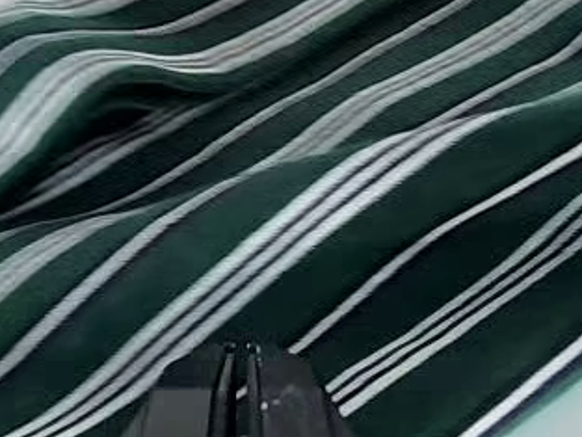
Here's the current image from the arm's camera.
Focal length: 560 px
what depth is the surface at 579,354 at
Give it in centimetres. 12.2
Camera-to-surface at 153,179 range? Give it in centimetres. 16.0
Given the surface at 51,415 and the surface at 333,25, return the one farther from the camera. surface at 333,25
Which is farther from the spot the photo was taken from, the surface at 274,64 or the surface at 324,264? surface at 274,64
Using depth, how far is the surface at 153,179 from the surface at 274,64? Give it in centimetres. 5.3
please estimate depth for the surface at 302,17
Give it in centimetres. 19.3
